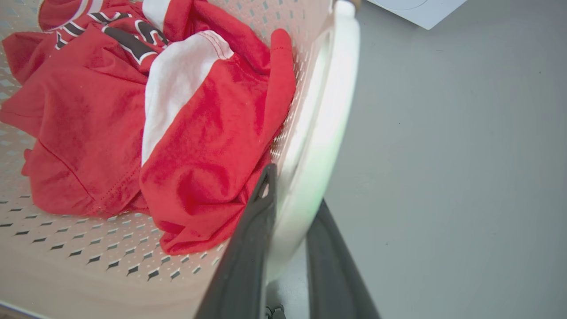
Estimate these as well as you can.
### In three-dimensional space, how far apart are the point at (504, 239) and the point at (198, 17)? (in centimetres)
69.4

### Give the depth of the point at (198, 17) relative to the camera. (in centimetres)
22.8

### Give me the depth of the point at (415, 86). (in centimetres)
47.1

